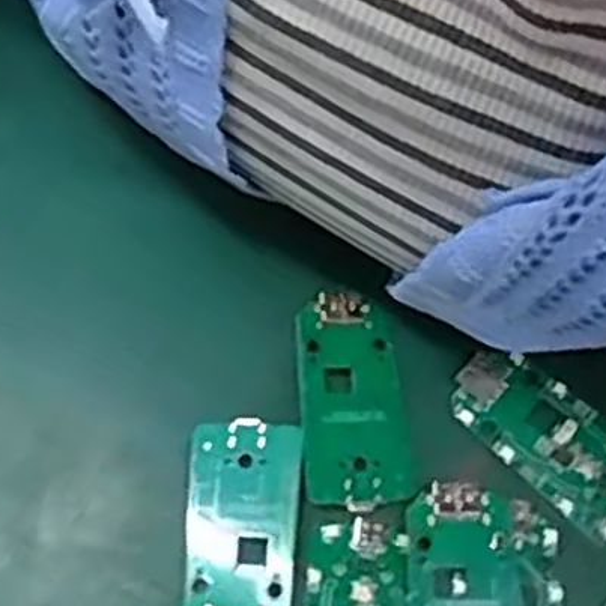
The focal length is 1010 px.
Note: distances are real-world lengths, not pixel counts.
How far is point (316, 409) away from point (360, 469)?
0.021 m

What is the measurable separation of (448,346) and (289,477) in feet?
0.212

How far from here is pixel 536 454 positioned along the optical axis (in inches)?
11.75

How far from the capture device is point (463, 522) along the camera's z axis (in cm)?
28.4

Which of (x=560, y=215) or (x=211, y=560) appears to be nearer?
(x=560, y=215)

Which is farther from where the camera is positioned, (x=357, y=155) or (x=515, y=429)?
(x=515, y=429)

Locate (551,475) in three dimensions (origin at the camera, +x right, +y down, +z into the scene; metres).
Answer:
(0.072, 0.050, 0.296)

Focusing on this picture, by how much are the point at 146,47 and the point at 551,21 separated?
0.343 feet

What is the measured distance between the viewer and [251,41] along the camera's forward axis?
23.5 centimetres

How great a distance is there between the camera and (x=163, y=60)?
0.254 metres

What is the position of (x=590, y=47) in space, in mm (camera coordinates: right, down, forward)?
(56, -50, 200)

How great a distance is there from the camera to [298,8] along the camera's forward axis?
0.738ft

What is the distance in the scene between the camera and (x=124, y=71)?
10.58 inches

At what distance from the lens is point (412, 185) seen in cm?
24.3

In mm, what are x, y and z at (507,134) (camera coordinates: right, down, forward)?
(45, -37, 225)

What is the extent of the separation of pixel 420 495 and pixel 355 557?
0.083 ft

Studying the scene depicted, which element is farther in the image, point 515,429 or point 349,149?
point 515,429

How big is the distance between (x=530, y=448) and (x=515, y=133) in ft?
0.367

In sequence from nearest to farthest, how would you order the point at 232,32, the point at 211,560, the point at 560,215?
the point at 560,215 → the point at 232,32 → the point at 211,560

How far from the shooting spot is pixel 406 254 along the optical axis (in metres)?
0.258

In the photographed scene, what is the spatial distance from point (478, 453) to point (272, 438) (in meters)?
0.061

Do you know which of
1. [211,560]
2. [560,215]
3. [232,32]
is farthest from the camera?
[211,560]

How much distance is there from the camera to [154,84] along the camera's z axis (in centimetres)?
26.3
